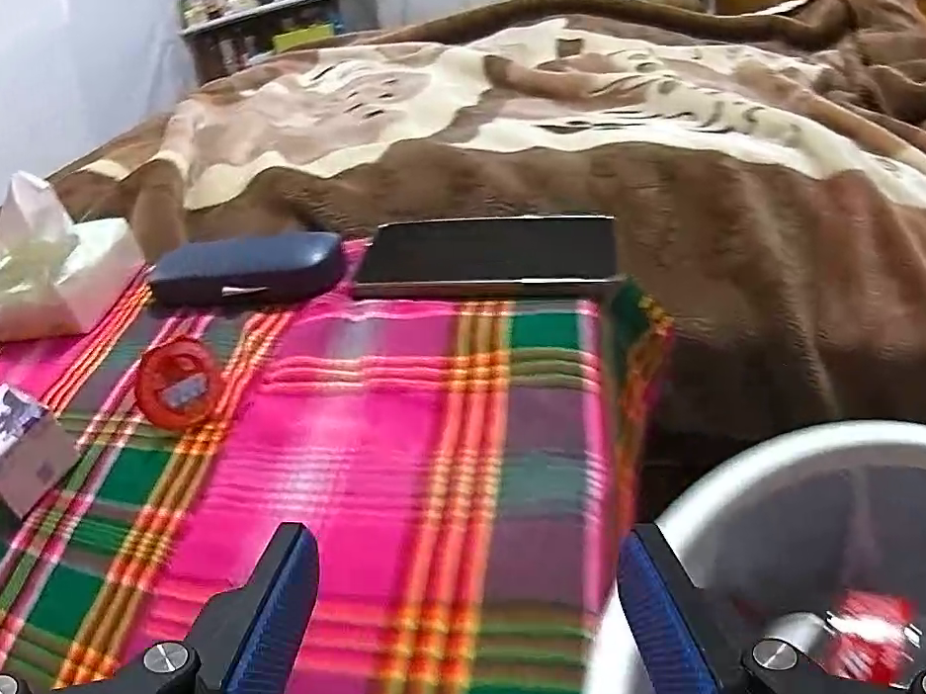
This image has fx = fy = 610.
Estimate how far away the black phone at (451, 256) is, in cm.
37.4
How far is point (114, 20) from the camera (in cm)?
162.9
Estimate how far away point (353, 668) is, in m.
0.181
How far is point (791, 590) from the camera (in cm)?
24.6
